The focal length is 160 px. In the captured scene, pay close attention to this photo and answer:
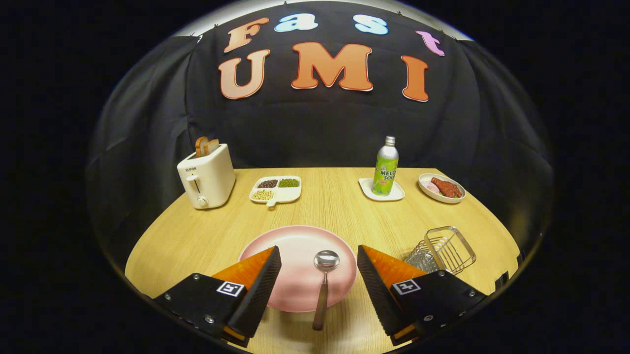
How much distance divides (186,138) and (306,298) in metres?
1.009

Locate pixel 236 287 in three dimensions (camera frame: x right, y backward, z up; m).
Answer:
(-0.047, -0.064, -0.069)

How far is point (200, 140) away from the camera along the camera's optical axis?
38.1cm

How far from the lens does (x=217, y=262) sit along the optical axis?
0.762ft

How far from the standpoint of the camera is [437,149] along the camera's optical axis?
0.678 m

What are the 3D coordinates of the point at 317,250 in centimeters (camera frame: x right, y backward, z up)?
(-0.3, -28.0, -14.3)

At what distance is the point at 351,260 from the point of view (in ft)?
0.786

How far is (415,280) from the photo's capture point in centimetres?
6.6

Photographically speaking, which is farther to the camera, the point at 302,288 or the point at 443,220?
the point at 443,220

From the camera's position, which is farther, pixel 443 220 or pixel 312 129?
pixel 312 129

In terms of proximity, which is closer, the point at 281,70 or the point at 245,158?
the point at 281,70

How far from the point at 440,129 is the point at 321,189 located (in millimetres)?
725

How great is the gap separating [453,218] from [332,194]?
1.242 ft

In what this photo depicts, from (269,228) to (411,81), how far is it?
86.2cm

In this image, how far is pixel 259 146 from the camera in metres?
0.733

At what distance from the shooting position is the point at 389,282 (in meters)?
0.077

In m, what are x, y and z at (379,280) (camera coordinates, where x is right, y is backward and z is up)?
(0.039, -0.081, -0.073)

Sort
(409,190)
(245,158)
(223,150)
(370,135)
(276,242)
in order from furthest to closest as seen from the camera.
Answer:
(245,158), (370,135), (409,190), (223,150), (276,242)

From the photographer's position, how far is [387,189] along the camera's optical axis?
440mm

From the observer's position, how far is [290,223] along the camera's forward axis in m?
0.358

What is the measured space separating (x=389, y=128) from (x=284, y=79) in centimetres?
53.1

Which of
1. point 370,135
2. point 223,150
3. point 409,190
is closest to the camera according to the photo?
point 223,150

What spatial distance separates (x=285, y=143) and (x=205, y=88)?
62.6cm
